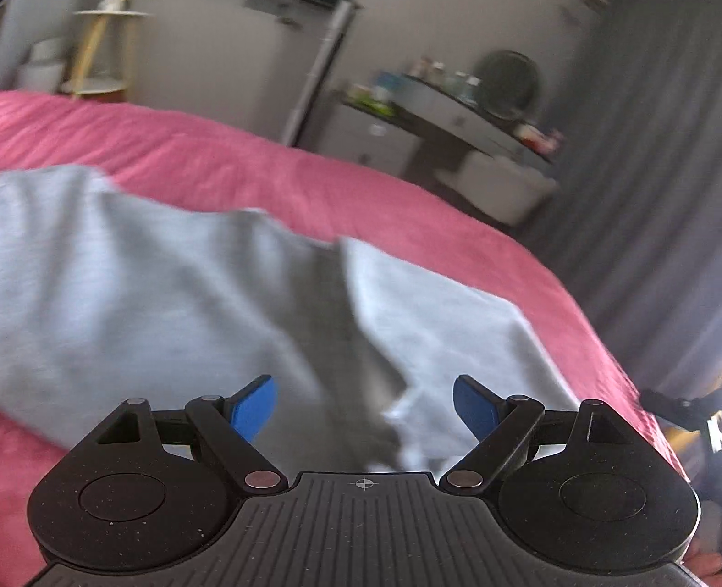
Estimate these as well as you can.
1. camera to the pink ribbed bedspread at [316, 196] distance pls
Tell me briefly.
It's about 509 mm away.
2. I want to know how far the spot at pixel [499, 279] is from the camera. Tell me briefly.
That's 595 mm.
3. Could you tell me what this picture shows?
A black gripper with blue pads is in front of a bed with a pink cover and a grey piece of cloth or clothing on it, with a dressing table, a round mirror and a grey curtain behind.
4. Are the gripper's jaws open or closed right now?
They are open.
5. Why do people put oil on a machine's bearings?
Oil reduces friction and wear between the moving parts.
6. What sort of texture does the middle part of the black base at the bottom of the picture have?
It has a row of narrow parallel ridges.
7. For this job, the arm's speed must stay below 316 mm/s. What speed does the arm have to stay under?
316 mm/s
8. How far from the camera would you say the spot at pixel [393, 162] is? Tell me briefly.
It's about 1591 mm away.
